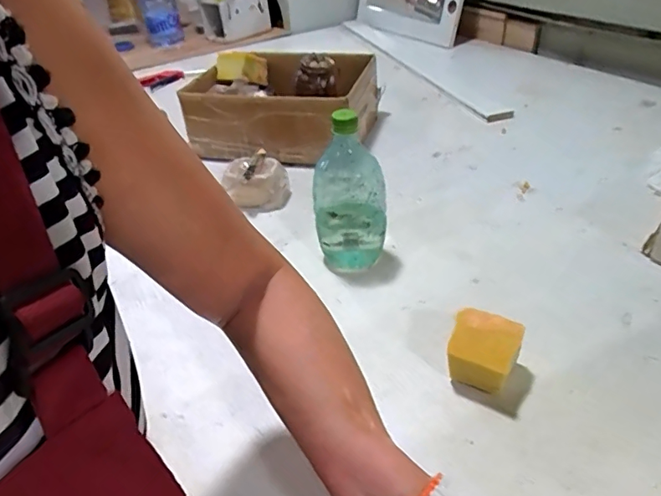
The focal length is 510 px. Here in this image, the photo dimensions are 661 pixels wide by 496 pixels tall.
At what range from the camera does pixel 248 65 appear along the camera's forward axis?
985mm

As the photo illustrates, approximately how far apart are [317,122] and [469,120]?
36.2 centimetres

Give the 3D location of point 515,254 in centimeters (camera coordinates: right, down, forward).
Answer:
(24.0, 0.8, 65.8)

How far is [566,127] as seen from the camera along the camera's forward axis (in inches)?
38.83

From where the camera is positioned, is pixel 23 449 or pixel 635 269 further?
pixel 635 269

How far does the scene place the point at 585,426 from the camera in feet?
1.571

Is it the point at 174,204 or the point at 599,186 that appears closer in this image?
the point at 174,204

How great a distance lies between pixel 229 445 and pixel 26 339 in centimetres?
33.3

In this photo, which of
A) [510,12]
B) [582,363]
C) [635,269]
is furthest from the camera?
[510,12]

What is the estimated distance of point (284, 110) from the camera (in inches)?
35.38

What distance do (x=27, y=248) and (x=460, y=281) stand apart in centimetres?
52.8

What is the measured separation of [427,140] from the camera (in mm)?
942

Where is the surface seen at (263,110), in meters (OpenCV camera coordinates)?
(-0.121, -0.250, 0.920)

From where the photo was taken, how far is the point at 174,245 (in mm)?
302

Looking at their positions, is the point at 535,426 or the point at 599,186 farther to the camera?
the point at 599,186

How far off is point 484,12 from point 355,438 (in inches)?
59.86

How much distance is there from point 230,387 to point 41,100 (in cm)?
38.6

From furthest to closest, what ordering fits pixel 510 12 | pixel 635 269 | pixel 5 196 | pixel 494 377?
pixel 510 12
pixel 635 269
pixel 494 377
pixel 5 196

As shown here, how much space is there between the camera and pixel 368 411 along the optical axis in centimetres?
32.0

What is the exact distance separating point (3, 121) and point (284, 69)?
91.4 centimetres

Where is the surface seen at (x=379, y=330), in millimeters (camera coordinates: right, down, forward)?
(58, 97, 600)

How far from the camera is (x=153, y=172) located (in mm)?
260

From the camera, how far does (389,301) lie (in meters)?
0.630
